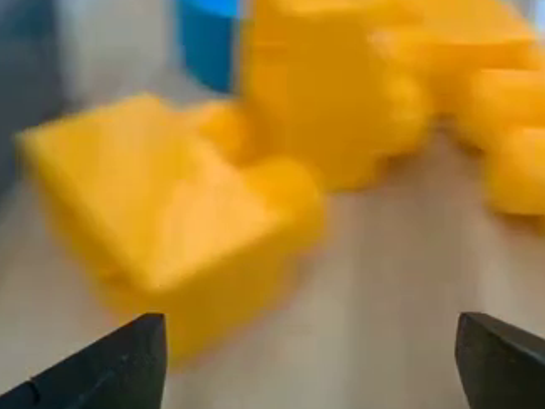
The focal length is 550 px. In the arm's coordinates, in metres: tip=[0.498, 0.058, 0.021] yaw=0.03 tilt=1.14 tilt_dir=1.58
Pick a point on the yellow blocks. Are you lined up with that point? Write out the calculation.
Yellow blocks: at (235, 190)
Spot straight below the gripper: (309, 405)
Offset right in the image ≈ -0.018 m
Offset up in the image ≈ 0.038 m
Image right, in the arm's axes = (cos(yaw), sin(yaw)) = (cos(0.03), sin(0.03)) = (1.000, 0.030)
Image up, in the arm's axes = (-sin(yaw), cos(yaw)) = (-0.030, 1.000)
Move = offset right × image right + offset up × image up = -0.018 × (1.000, 0.030) + 0.038 × (-0.030, 1.000) = (-0.019, 0.037) m
Goal = tip + move = (0.498, 0.058) + (-0.019, 0.037) = (0.479, 0.095) m
Distance to move = √((-0.019)² + 0.037²) = 0.042 m
Lined up (within 0.02 m)? 0.042 ≥ 0.02, so no
